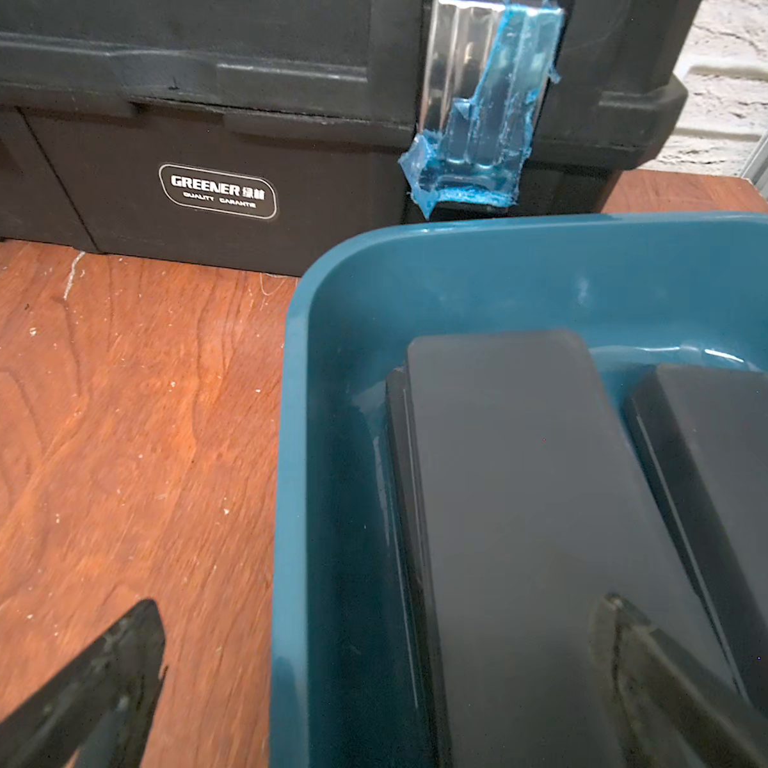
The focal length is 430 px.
[INFO] the closed black toolbox located at [214, 132] distance from fingertips: 19 centimetres
